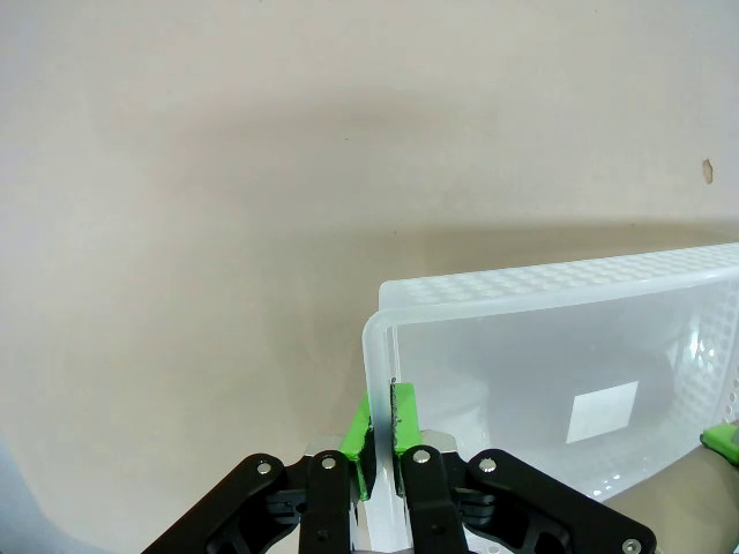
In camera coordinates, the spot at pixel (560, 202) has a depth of 20.2 centimeters.
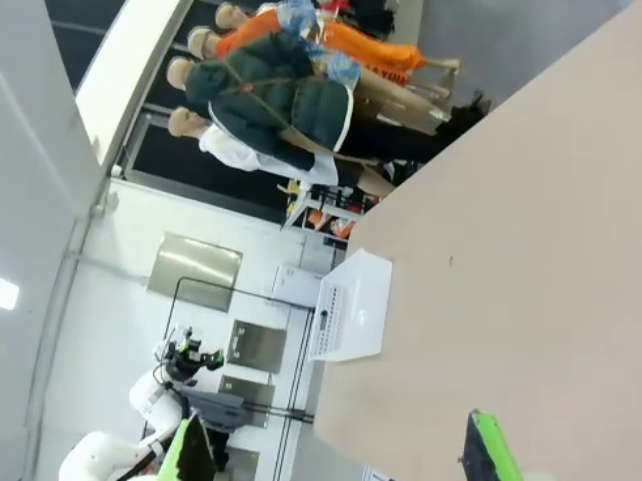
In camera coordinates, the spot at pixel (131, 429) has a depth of 368.2 centimeters.
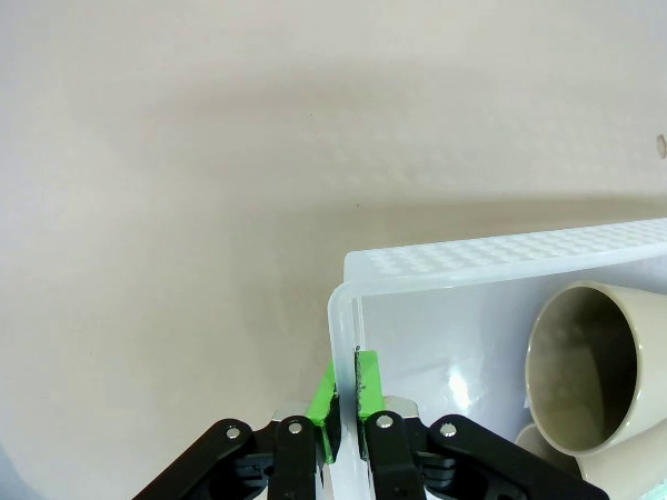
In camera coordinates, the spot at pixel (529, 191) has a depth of 20.2 centimeters.
